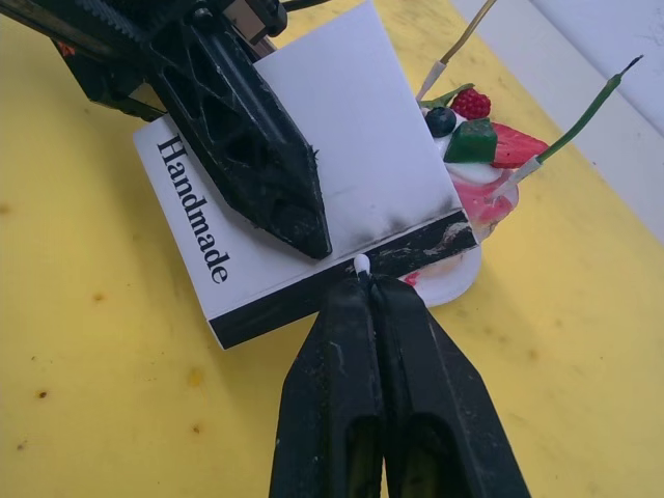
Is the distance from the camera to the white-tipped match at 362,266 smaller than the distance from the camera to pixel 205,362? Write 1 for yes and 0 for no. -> 1
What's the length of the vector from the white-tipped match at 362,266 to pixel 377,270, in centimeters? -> 1.0 cm
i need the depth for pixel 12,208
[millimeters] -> 169 mm
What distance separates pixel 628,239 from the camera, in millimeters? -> 356 mm
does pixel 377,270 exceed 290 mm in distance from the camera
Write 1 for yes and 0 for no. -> 0
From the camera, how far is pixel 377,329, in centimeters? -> 7.8 cm
